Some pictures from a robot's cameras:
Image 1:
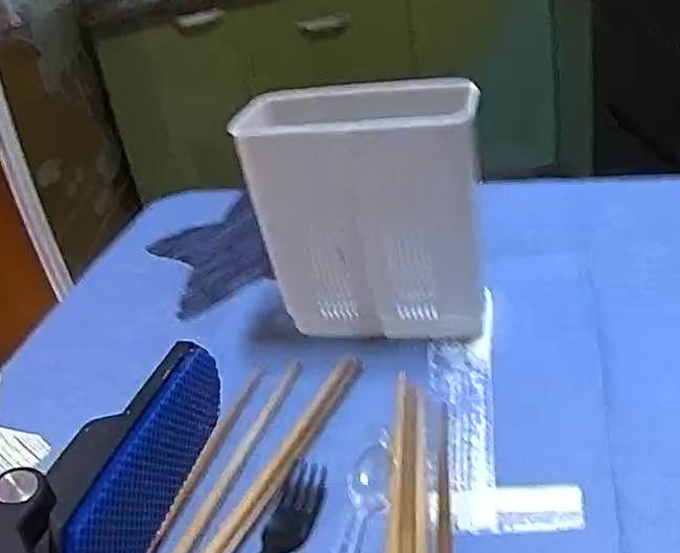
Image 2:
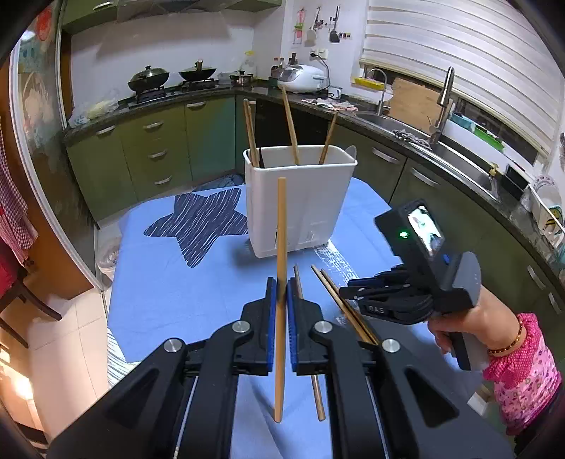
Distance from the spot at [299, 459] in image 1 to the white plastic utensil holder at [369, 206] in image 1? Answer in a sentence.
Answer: It's about 154 millimetres.
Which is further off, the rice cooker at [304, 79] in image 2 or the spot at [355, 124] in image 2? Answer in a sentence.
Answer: That's the rice cooker at [304, 79] in image 2.
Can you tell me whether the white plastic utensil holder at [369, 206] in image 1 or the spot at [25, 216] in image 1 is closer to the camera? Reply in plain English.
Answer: Looks like the white plastic utensil holder at [369, 206] in image 1.
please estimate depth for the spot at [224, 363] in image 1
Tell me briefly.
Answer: Maybe 451 millimetres.
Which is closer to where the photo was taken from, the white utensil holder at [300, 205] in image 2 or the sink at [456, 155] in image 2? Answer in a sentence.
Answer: That would be the white utensil holder.
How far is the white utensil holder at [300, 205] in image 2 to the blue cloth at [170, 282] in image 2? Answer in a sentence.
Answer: I'd say 222 millimetres.
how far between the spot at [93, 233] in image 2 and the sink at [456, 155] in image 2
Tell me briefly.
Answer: Just about 2300 millimetres.
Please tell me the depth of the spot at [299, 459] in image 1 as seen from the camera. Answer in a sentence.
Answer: It's about 368 millimetres away.
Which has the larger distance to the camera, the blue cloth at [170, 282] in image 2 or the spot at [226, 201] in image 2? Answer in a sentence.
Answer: The spot at [226, 201] in image 2 is further away.
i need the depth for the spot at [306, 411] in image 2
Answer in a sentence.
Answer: Its depth is about 181 millimetres.
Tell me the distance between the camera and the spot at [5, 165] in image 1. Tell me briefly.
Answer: Estimated at 1177 millimetres.
